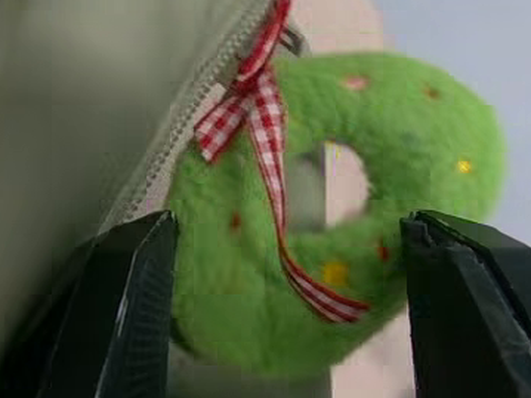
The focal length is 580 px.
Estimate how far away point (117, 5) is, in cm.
8.9
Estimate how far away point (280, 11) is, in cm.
11.8
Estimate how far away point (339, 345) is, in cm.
10.6
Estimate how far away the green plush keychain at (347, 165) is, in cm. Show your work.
True span: about 7.4 cm
Endpoints: (184, 345), (435, 68)
Apparent span = sqrt((435 - 184)^2 + (345 - 68)^2) = 374 px
Depth = focal length * true span / apparent span = 580 * 7.4 / 374 = 11.5 cm
